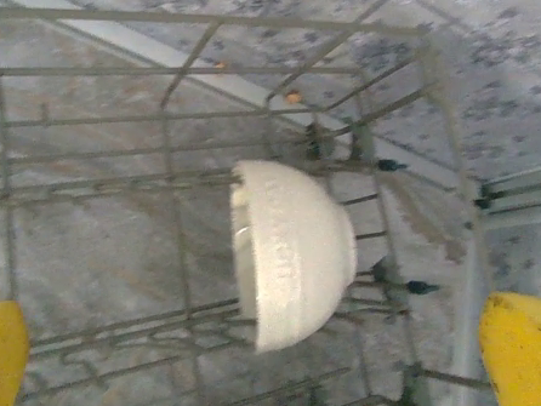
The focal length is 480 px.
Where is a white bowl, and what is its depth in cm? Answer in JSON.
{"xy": [289, 256], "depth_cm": 23.9}
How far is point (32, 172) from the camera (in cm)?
34.7
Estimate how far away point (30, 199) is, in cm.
34.2
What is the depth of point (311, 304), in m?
0.247
